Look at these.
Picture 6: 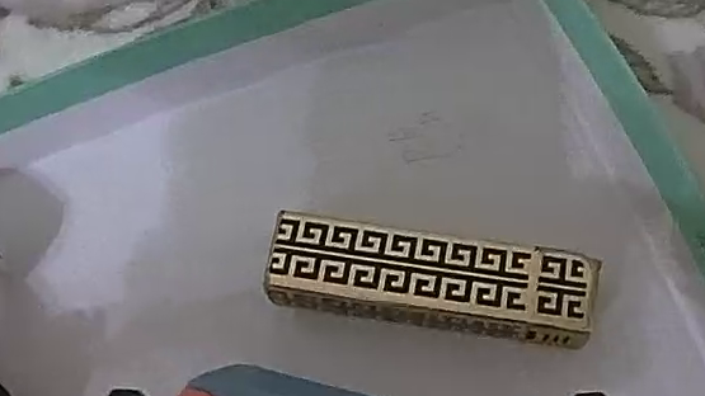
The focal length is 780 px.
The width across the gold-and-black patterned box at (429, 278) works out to 22 millimetres.
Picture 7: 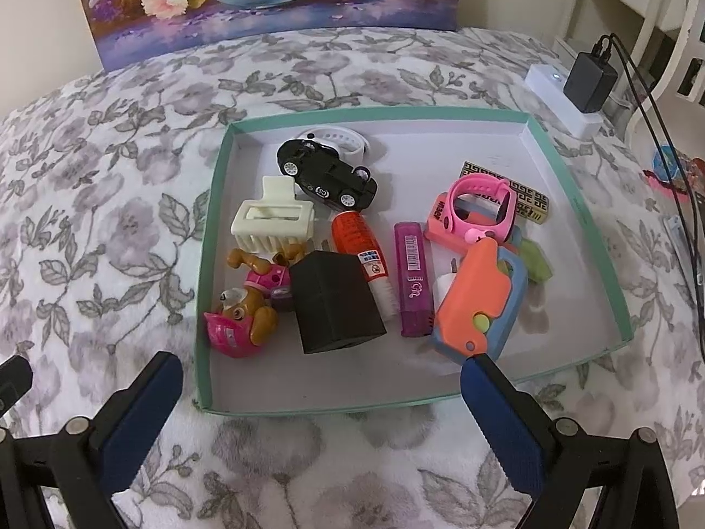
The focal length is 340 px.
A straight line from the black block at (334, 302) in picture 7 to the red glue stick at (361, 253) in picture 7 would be 50 millimetres long.
